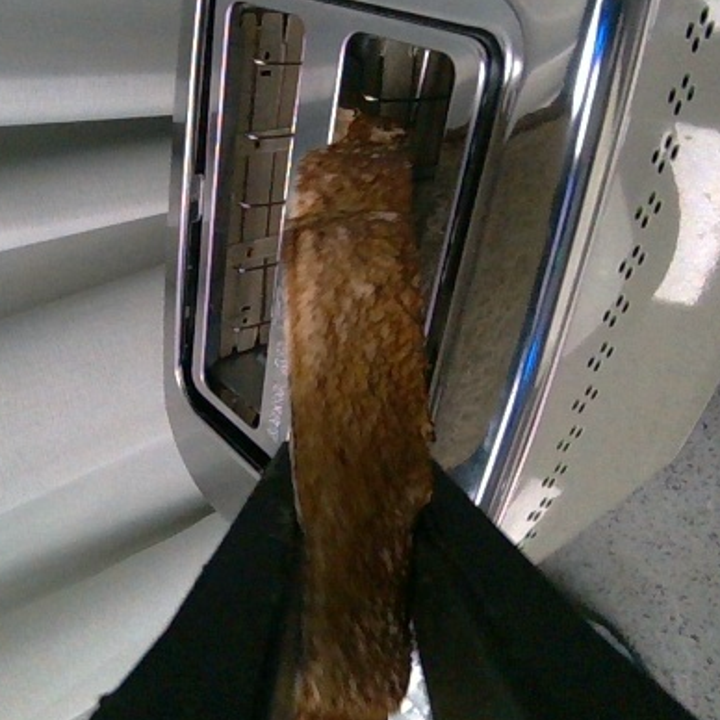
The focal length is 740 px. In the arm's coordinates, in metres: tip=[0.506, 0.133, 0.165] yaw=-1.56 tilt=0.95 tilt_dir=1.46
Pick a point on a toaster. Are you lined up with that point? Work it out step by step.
Toaster: at (605, 34)
Going straight down, the gripper lands at: (638, 321)
Offset right in the picture ≈ -0.020 m
Offset up in the picture ≈ 0.051 m
Picture right, in the arm's axes = (cos(yaw), sin(yaw)) = (cos(-1.56), sin(-1.56)) = (0.011, -1.000)
Picture up, in the arm's axes = (-sin(yaw), cos(yaw)) = (1.000, 0.011)
Move = offset right * picture right + offset up * picture up = -0.020 * (0.011, -1.000) + 0.051 * (1.000, 0.011) = (0.051, 0.021) m
Goal = tip + move = (0.506, 0.133) + (0.051, 0.021) = (0.557, 0.154) m
Distance to move = sqrt(0.051^2 + 0.021^2) = 0.055 m
Lined up (within 0.02 m)? 0.055 >= 0.02, so no
